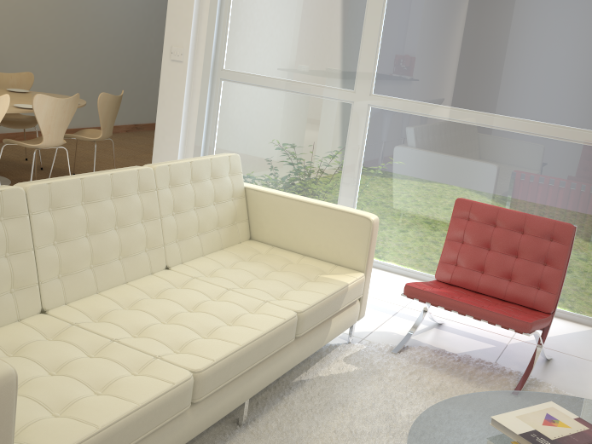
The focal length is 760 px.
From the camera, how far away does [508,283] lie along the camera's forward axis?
4.24m

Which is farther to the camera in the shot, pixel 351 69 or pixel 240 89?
pixel 240 89

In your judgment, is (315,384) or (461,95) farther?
(461,95)

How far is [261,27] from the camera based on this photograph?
5.80m

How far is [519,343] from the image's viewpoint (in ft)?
14.9

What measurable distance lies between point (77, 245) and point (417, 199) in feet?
9.58

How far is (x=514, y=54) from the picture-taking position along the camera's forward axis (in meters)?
4.96

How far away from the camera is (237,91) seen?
599 centimetres

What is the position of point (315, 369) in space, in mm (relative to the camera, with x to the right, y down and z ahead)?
(97, 734, 3831)

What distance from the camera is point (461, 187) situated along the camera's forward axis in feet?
17.3

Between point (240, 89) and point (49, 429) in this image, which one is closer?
point (49, 429)

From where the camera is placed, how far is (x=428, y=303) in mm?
3995

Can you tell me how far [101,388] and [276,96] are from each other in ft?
12.1

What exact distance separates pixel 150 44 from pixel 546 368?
305 inches

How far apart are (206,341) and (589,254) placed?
10.0ft

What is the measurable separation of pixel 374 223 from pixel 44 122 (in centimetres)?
330

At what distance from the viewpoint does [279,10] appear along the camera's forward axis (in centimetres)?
571

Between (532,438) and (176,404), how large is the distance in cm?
117

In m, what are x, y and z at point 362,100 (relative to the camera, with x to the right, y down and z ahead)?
(0.49, -0.89, 5.50)

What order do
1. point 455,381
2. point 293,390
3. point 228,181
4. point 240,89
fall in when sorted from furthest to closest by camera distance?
1. point 240,89
2. point 228,181
3. point 455,381
4. point 293,390

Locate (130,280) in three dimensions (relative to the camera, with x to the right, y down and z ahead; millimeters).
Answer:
(-739, 261, 3426)

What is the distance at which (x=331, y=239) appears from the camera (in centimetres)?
410

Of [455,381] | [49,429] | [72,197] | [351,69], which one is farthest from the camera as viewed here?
[351,69]
